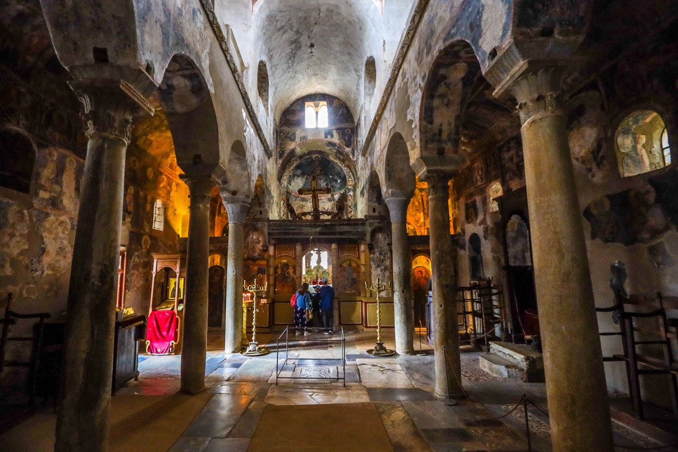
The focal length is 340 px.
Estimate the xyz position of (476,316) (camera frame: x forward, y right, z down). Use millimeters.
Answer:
(10414, 4158, 2745)

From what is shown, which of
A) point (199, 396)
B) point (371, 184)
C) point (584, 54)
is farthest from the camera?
point (371, 184)

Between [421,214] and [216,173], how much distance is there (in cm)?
1314

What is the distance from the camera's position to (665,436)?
404 cm

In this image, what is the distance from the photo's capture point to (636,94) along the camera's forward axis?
18.1 feet

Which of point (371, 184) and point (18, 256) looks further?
point (371, 184)

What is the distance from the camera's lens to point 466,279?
1273cm

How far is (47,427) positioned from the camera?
15.3 ft

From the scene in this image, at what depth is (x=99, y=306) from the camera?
11.2 feet

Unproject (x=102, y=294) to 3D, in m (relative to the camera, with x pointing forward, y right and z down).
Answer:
(3.46, -2.38, 0.69)

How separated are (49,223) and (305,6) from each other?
10.6 m

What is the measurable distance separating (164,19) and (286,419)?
18.4ft

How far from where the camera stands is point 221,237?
1341 cm

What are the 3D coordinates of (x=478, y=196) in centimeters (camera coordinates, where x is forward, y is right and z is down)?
(1184, 479, -101)

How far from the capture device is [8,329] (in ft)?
17.6

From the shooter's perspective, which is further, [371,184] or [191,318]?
[371,184]

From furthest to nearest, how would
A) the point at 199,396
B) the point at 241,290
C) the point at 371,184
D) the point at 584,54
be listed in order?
the point at 371,184 → the point at 241,290 → the point at 199,396 → the point at 584,54

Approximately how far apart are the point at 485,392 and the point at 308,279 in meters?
10.5

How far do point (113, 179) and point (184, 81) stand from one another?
3148mm

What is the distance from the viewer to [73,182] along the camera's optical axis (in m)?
7.44

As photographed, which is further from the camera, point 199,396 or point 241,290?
point 241,290

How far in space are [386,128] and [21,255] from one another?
839 cm

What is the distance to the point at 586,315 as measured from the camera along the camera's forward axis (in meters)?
3.06
